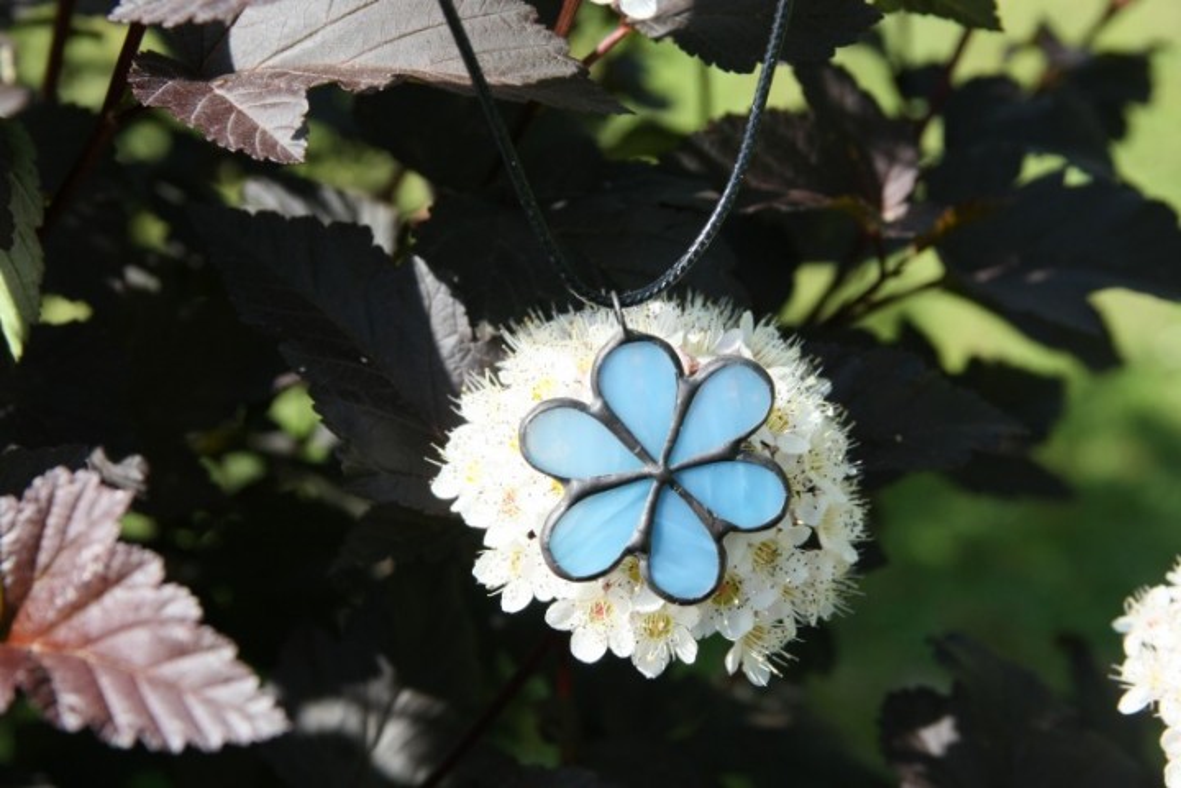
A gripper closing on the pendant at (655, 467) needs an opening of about 3 cm.
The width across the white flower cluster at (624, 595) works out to 5 cm.
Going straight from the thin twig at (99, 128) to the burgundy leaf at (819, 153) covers 11 cm.
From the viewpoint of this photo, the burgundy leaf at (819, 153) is 35 cm away.
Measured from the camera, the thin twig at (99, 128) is 29 cm away.
